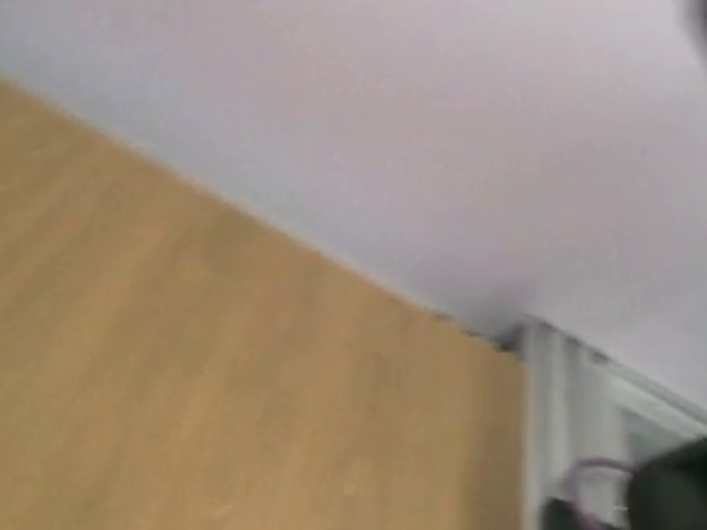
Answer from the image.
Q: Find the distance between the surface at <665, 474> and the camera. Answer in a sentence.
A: The distance from the camera to the surface at <665, 474> is 46.3 cm.
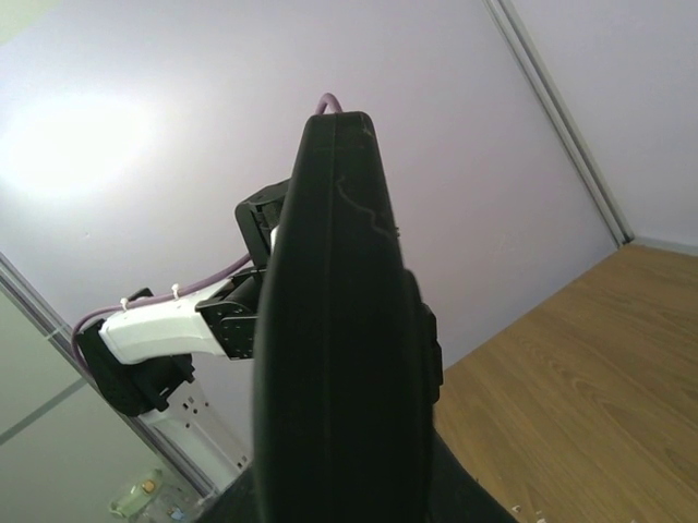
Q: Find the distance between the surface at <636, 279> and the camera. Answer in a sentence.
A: The distance from the camera to the surface at <636, 279> is 71.7 cm.
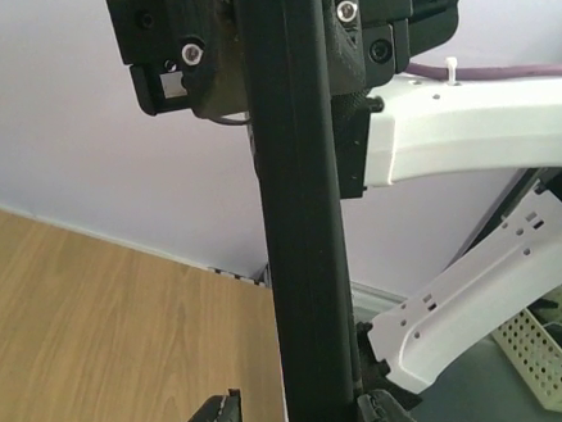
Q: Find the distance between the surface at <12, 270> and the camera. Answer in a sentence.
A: The distance from the camera to the surface at <12, 270> is 54.0 cm.
